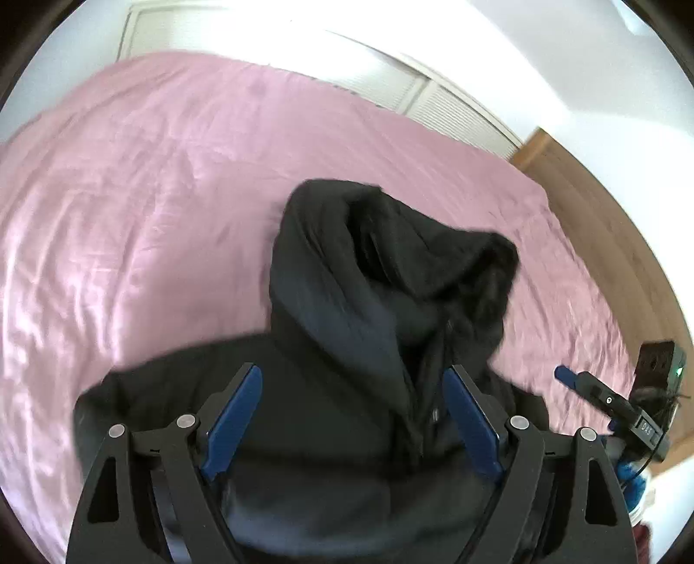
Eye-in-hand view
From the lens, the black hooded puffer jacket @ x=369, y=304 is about 20.3 cm away.
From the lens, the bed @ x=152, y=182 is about 27.1 cm away.
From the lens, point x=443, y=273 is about 31.7 cm away.
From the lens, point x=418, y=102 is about 102.8 cm away.
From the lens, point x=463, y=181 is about 76.2 cm away.
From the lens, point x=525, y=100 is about 93.0 cm away.
